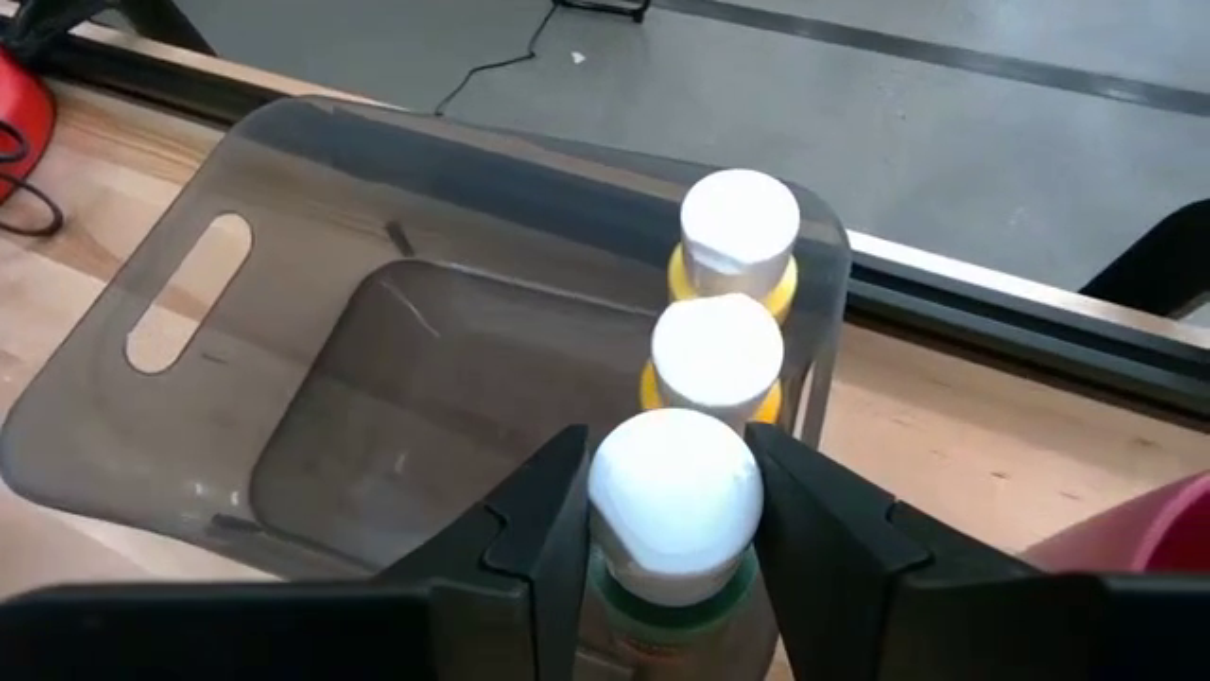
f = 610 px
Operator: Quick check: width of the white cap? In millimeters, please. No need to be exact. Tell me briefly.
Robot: About 25 mm across.
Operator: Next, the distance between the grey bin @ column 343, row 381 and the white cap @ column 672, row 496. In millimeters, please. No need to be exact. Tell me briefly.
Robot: About 197 mm, straight-line.
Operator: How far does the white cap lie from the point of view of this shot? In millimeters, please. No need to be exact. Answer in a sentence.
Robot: I'd estimate 89 mm.
